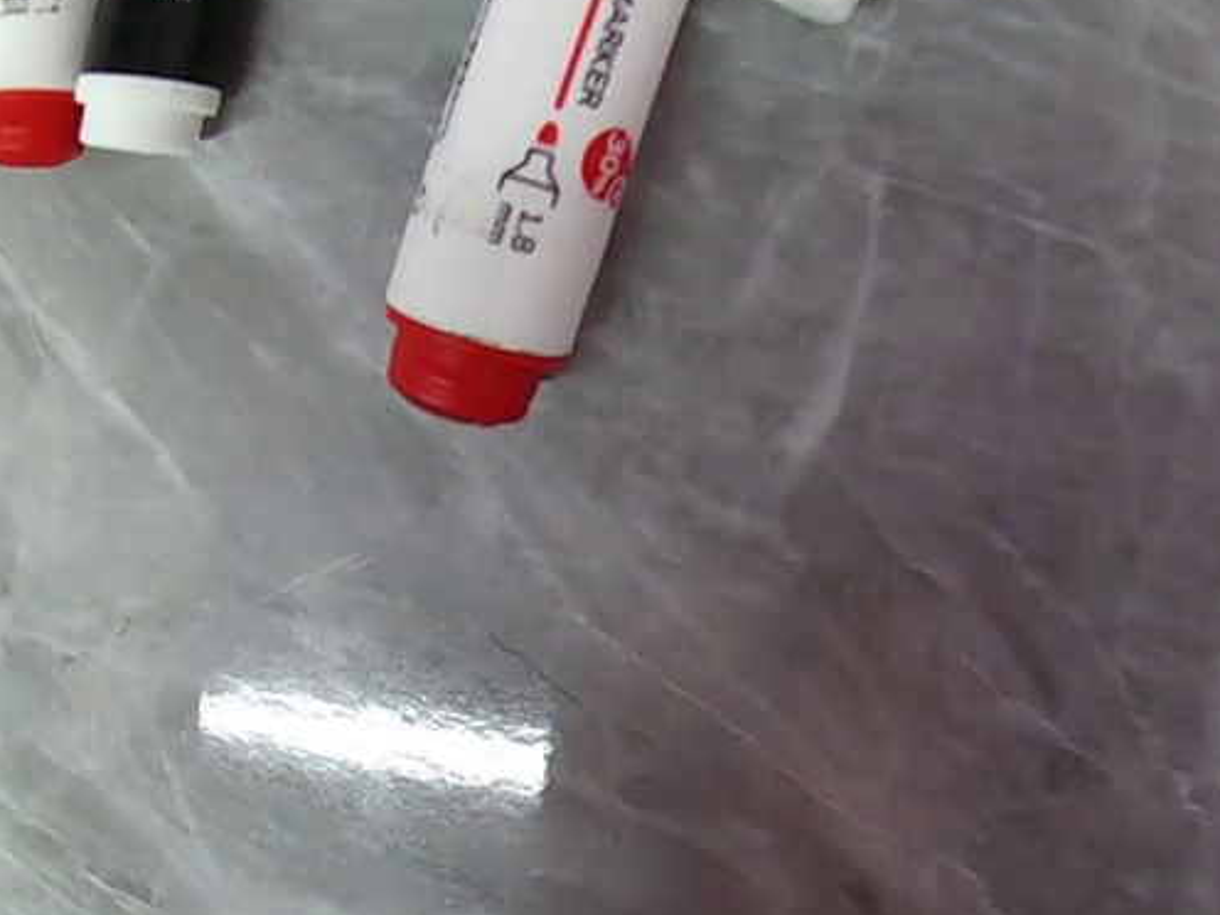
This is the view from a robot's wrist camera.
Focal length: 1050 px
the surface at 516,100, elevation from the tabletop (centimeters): 1.6
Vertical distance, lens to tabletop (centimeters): 9.3
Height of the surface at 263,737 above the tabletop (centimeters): 0.0
